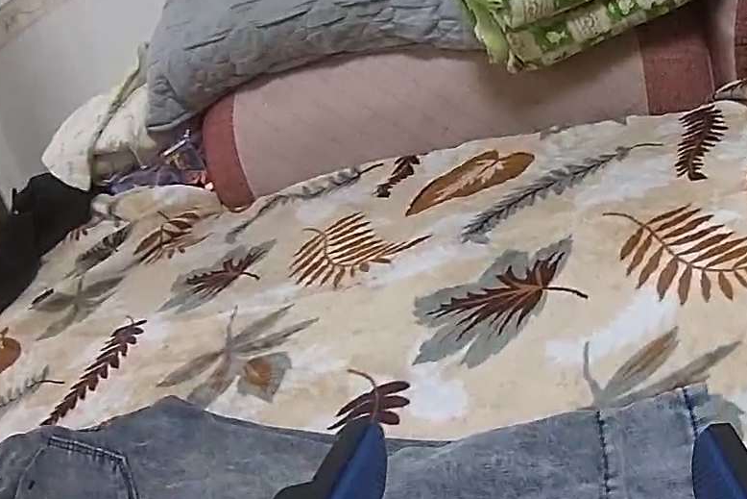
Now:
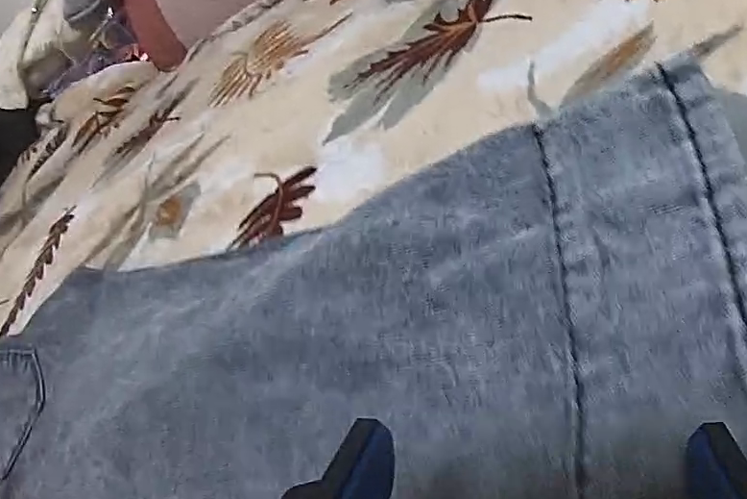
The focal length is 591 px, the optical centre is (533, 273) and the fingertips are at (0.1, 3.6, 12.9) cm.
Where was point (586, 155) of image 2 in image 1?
[629, 443]
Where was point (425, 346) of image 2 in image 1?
out of view
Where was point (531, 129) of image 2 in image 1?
[596, 416]
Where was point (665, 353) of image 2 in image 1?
out of view
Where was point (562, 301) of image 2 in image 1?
out of view
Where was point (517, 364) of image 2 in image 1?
out of view
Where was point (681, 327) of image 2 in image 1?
out of view
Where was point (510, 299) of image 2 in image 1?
out of view
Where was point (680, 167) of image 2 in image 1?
[687, 461]
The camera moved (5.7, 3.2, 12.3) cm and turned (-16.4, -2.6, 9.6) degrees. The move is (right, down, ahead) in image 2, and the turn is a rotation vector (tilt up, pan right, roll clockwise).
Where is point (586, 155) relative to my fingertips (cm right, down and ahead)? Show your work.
Same point in image 1: (629, 443)
Lens distortion: too large to triangulate
Depth by eye ≈ 20.6 cm
Right of the camera = (x - centre x) * depth / focal length = (586 - 533) * 20.6 / 591 = 1.8 cm
Down from the camera = (y - centre y) * depth / focal length = (155 - 273) * 20.6 / 591 = -4.1 cm
From the fingertips = (right, down, depth) - fingertips = (1.8, -4.1, 20.6) - (0.1, 3.6, 12.9) = (1.7, -7.7, 7.7) cm
If I closed now, would that point be between the fingertips? no
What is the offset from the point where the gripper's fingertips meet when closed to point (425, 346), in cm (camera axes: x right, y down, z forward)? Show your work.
Same point in image 1: out of view, so can't triangulate
Depth by eye ≈ 19.3 cm
Right of the camera = (x - centre x) * depth / focal length = (425 - 533) * 19.3 / 591 = -3.5 cm
Down from the camera = (y - centre y) * depth / focal length = (346 - 273) * 19.3 / 591 = 2.4 cm
From the fingertips = (right, down, depth) - fingertips = (-3.5, 2.4, 19.3) - (0.1, 3.6, 12.9) = (-3.6, -1.2, 6.4) cm
If I closed now, would that point be between the fingertips? no
